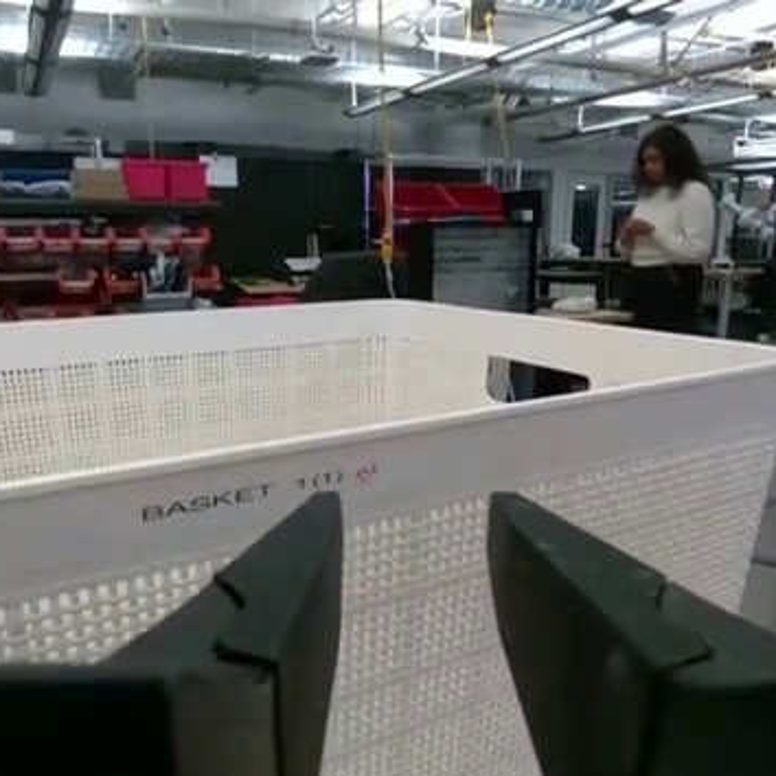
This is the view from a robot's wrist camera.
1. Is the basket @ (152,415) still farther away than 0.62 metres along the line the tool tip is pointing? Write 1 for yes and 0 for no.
0
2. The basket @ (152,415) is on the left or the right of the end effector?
Left.
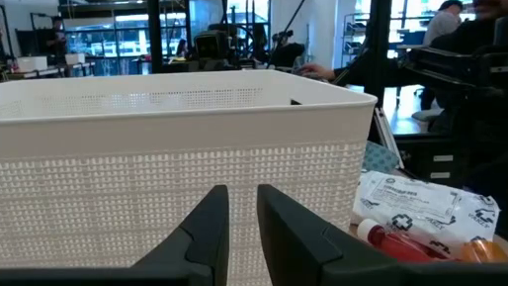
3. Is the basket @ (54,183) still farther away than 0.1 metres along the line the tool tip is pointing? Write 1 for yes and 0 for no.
0
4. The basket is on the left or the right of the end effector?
Left.
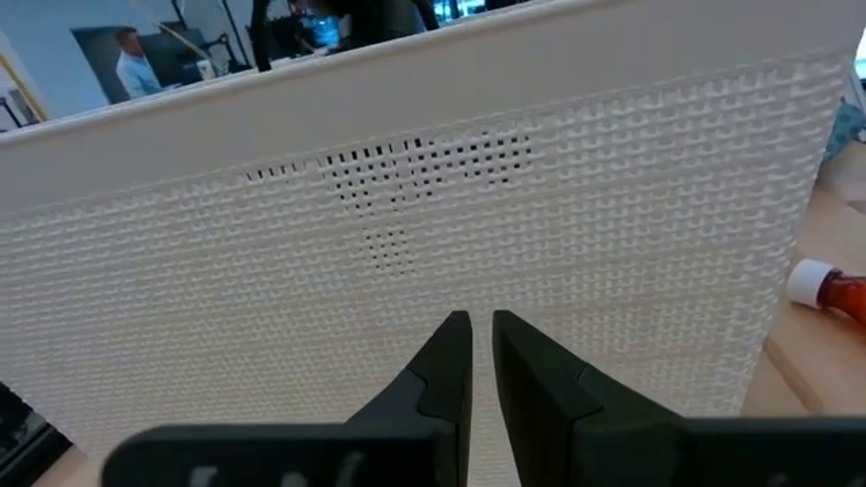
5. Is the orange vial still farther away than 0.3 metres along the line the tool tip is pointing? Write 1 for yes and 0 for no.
0
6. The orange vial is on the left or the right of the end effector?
Right.
